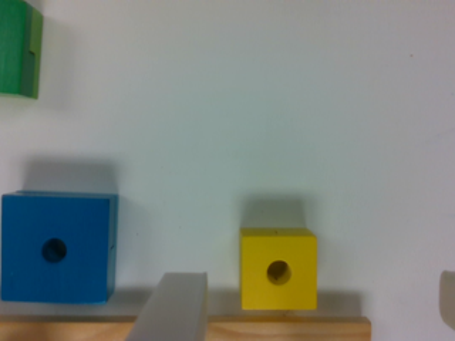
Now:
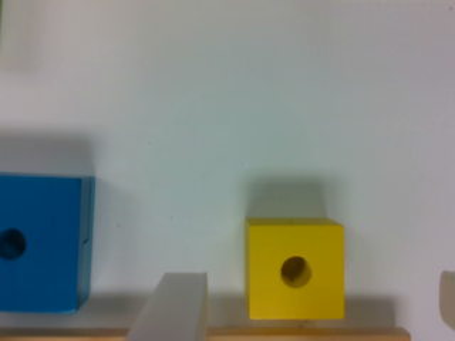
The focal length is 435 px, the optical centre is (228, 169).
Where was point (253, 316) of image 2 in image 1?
[245, 307]
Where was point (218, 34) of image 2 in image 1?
[218, 79]
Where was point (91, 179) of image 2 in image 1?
[116, 197]
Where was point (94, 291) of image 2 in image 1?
[118, 286]
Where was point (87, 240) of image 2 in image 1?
[113, 246]
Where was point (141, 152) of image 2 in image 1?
[155, 175]
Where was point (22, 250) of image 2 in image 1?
[63, 255]
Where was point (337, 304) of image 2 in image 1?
[311, 298]
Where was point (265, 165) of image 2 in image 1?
[256, 185]
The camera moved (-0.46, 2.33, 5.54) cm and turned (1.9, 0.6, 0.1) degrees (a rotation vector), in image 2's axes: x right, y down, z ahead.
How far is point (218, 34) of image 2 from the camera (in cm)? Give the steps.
In image 1: (218, 79)
Lens distortion: small
Without the rotation = (218, 79) rotated by (-1.9, -0.6, -0.1) degrees = (213, 94)
Shift in y = 94 − 34 = 60 px
Pixels from centre = 94 − 169 = -75 px
Depth = (focal length × move down − pixels from centre × move ahead) / shift = (435 × 2.33 − (-75) × 5.54) / 60 = (1013.55 − (-415.5)) / 60 = 1429.05 / 60 = 23.8 cm
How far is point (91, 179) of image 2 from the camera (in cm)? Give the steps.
In image 1: (116, 197)
Lens distortion: small
Without the rotation = (116, 197) rotated by (-1.9, -0.6, -0.1) degrees = (111, 212)
Shift in y = 212 − 179 = 33 px
Pixels from centre = 212 − 169 = 43 px
Depth = (focal length × move down − pixels from centre × move ahead) / shift = (435 × 2.33 − 43 × 5.54) / 33 = (1013.55 − 238.22) / 33 = 775.33 / 33 = 23.5 cm
